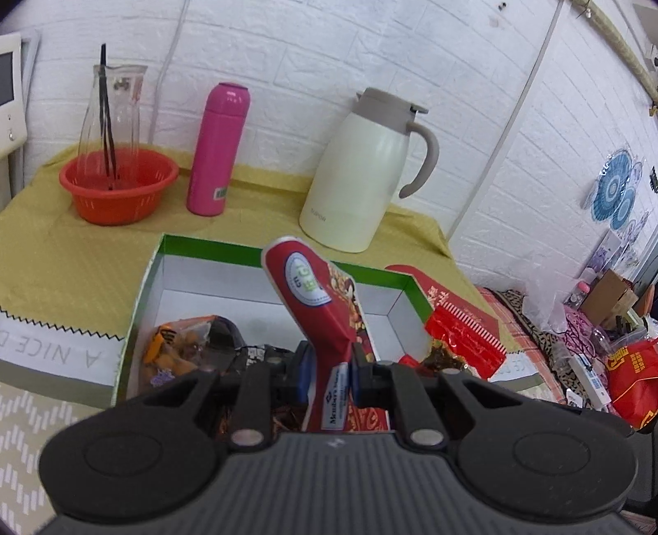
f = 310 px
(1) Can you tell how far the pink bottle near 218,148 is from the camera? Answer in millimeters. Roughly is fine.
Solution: 381
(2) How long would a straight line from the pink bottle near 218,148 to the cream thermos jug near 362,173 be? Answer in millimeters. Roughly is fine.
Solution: 212
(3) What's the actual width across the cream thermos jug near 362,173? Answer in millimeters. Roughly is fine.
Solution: 147
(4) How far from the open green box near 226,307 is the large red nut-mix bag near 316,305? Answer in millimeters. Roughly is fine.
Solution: 223
